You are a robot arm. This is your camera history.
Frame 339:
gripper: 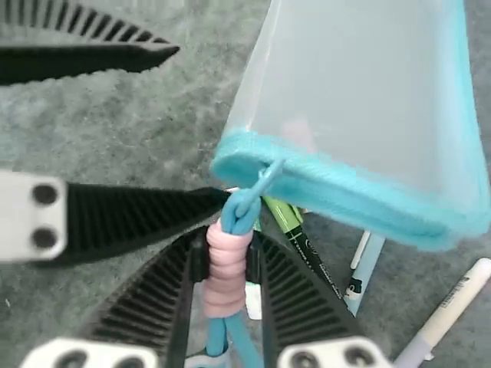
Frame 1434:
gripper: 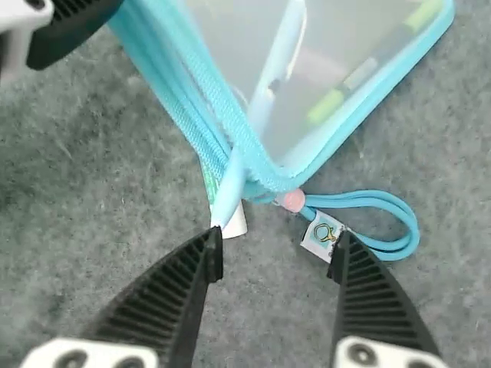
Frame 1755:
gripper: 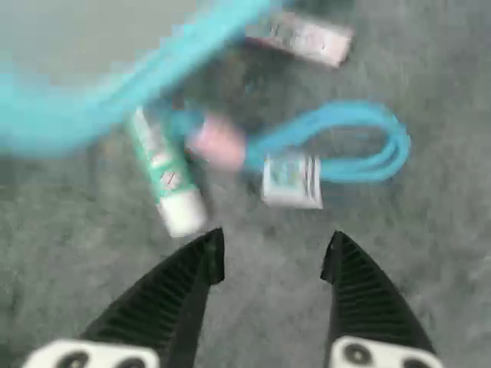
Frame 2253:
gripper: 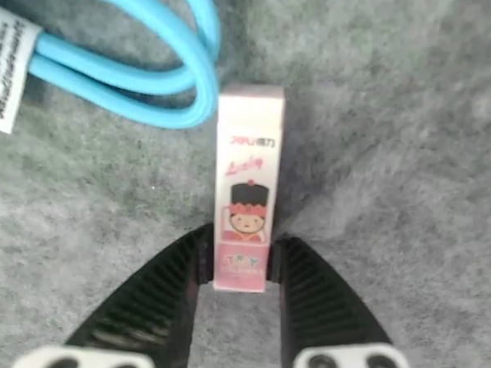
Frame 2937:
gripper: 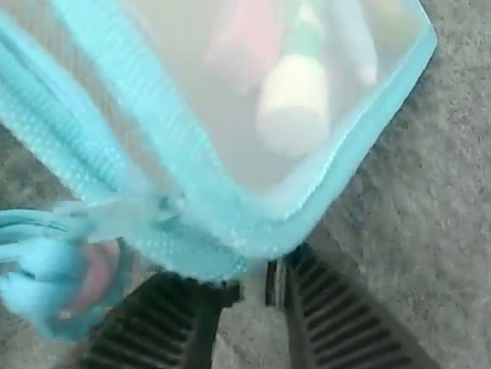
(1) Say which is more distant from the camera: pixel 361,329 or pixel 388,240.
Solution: pixel 388,240
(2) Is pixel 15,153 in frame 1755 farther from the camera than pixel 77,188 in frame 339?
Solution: yes
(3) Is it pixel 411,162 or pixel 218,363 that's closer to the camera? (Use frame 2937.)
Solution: pixel 218,363
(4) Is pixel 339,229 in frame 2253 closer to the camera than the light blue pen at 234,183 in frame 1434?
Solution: yes
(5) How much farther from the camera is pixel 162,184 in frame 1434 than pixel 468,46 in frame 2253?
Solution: 126 mm
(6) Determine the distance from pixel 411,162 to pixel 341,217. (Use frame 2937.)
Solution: 46 mm
